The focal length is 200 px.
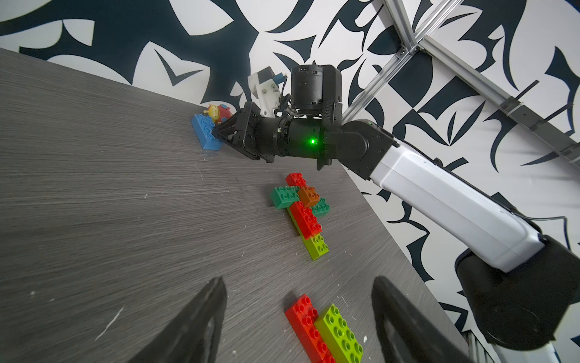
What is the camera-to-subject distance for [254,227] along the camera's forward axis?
33.6cm

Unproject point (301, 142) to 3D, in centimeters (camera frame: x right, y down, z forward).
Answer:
(0.9, -4.3, 29.0)

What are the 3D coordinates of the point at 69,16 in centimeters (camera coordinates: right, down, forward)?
(-31.1, -20.3, 27.8)

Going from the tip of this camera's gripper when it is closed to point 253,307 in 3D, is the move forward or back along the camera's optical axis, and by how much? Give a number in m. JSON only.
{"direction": "forward", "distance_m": 0.158}

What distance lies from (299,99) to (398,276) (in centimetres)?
52.3

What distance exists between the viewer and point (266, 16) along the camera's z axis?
0.41 m

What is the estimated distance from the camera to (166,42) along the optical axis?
0.35m

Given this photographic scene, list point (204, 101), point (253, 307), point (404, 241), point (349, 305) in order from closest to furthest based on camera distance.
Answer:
point (253, 307) < point (349, 305) < point (204, 101) < point (404, 241)

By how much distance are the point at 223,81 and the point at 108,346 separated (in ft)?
1.44

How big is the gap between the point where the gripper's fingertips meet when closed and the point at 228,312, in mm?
184

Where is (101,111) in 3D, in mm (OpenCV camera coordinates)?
(-280, -86, 292)

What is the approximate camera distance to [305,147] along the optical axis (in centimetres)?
29.0

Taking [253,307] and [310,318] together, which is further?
[310,318]

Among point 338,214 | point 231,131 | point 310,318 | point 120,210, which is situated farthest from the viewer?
point 338,214

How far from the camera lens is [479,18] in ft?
1.96

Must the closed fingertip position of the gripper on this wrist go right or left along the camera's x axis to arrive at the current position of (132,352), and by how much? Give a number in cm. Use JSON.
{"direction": "left", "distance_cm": 13.5}

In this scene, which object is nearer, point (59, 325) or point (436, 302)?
point (59, 325)

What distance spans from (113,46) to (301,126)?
32.6cm

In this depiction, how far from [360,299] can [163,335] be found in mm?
411

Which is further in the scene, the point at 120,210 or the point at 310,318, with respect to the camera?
the point at 310,318

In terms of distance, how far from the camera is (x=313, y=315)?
0.901ft

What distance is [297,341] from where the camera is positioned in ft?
0.86

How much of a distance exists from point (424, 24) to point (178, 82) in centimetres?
73.8

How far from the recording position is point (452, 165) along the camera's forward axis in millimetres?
644

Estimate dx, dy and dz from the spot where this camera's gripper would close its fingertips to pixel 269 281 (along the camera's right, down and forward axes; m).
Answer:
(-0.036, 0.093, 0.195)

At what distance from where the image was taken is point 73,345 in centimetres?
15.2

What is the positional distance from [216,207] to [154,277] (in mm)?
118
